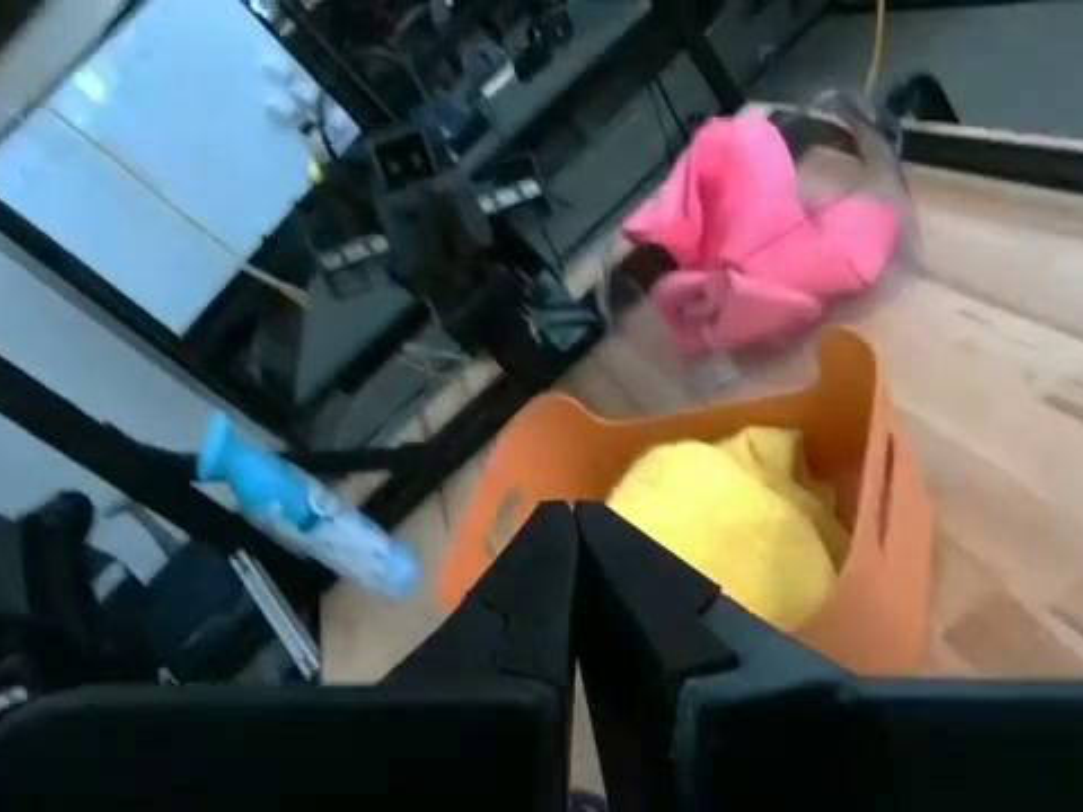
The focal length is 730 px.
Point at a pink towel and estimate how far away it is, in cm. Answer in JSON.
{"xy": [775, 256], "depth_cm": 55.8}
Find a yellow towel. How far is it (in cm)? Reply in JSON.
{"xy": [729, 504], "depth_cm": 40.3}
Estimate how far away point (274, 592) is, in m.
0.81
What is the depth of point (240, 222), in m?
3.16
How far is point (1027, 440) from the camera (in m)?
0.41
